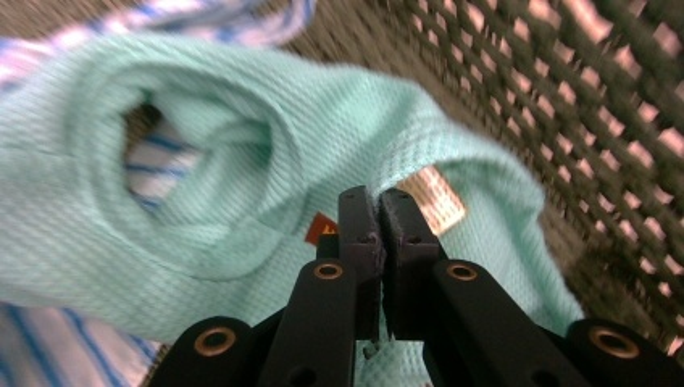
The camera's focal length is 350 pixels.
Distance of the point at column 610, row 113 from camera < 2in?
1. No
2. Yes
1
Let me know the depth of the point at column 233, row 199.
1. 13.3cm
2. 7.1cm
1
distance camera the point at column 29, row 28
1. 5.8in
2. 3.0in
1
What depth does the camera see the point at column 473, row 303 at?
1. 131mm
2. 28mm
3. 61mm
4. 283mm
3
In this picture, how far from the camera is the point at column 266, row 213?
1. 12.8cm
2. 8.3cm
1
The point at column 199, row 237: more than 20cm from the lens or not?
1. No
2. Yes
1
